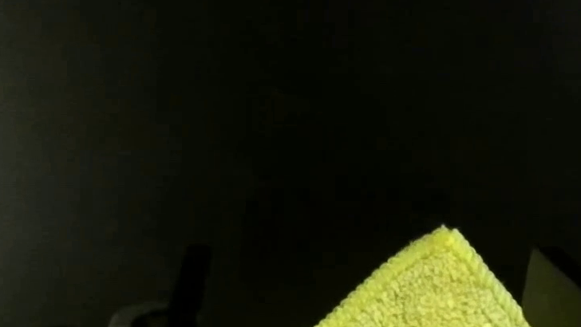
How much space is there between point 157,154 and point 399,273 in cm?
8.6

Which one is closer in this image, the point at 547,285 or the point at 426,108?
the point at 547,285

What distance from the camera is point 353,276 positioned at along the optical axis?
19.3 cm

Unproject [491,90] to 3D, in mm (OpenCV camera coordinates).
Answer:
(62, -23, 186)

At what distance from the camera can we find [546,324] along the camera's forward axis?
15.2 cm

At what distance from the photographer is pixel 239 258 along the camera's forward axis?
0.185 meters

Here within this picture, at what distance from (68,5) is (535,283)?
148 mm

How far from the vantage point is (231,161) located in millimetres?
179

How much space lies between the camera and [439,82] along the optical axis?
183 millimetres

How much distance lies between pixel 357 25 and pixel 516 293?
0.106m

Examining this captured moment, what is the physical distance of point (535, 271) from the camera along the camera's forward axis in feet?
0.518

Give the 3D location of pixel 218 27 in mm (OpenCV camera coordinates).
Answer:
(-21, -39, 170)

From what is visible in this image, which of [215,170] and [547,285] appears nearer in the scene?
[547,285]

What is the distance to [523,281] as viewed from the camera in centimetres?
20.2

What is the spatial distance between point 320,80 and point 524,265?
95mm

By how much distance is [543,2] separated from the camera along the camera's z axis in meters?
0.183

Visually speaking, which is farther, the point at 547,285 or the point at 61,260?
the point at 61,260
